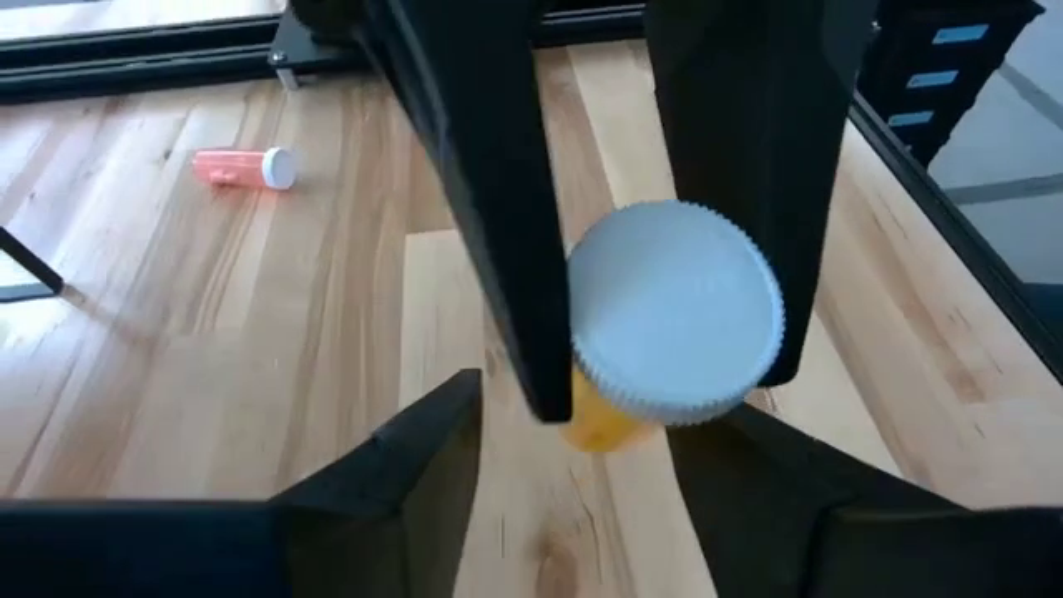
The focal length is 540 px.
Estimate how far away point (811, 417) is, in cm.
24.7
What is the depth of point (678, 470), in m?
0.099
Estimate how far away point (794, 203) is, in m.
0.080
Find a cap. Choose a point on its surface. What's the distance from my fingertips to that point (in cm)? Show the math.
Where the fingertips would meet: pixel (584, 397), depth ≈ 11.0 cm
Cap: pixel (680, 311), depth ≈ 6.7 cm
Forward = object depth − fingertip depth = 6.7 − 11.0 = -4.3 cm
Right of the fingertips ≈ 0.8 cm
Down from the fingertips ≈ -1.8 cm
Distance = √(forward² + right² + down²) = √((-4.3)² + 0.8² + (-1.8)²) = 4.7 cm
